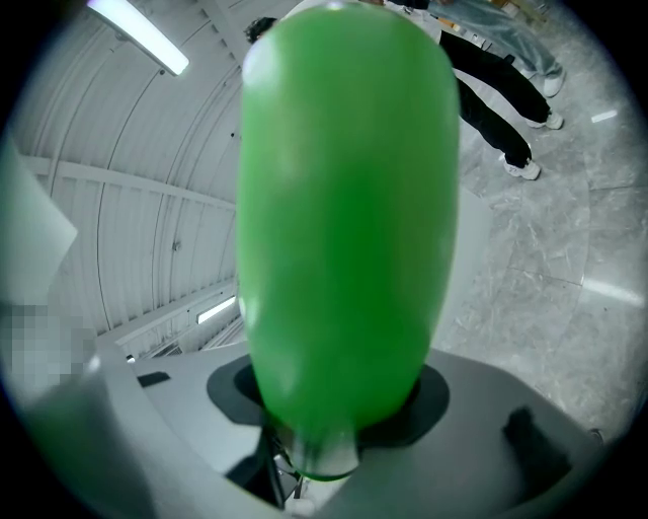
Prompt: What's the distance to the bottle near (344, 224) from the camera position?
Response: approximately 3 cm

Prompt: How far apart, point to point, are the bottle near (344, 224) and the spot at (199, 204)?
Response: approximately 279 cm

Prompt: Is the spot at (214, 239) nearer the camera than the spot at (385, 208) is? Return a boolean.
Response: false

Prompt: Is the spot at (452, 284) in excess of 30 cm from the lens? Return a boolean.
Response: true

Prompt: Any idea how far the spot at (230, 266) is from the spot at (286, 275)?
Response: approximately 407 cm

